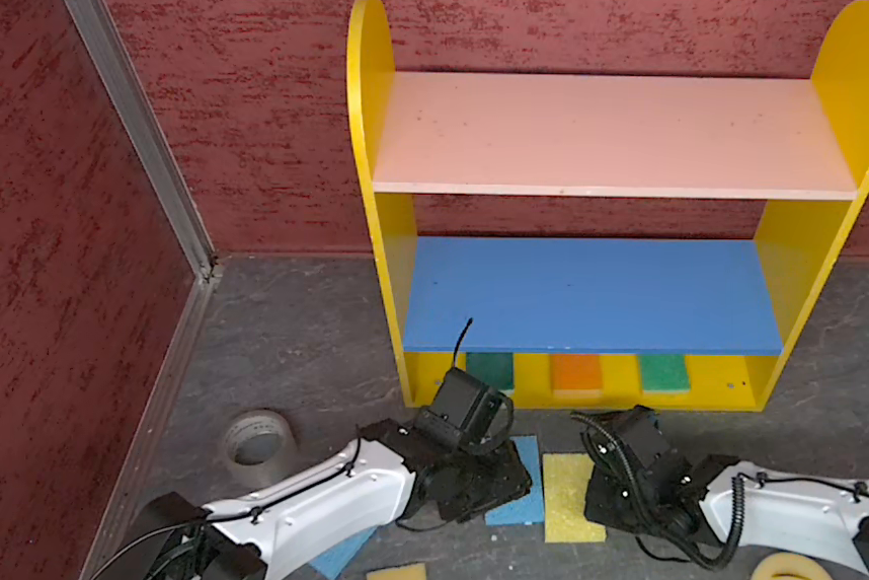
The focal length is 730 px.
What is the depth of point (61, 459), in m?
0.896
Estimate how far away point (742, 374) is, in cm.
107.7
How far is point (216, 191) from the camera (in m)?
1.172
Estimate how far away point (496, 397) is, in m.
0.732
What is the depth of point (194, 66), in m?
1.001
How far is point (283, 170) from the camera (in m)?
1.131
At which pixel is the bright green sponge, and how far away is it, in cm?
(662, 373), 105.6 cm
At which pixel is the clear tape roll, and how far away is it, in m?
(253, 438), 1.008 m
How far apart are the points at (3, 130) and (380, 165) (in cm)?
42.0
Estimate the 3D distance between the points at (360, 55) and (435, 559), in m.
0.587
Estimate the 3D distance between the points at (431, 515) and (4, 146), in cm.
61.4
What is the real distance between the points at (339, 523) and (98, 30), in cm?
76.4
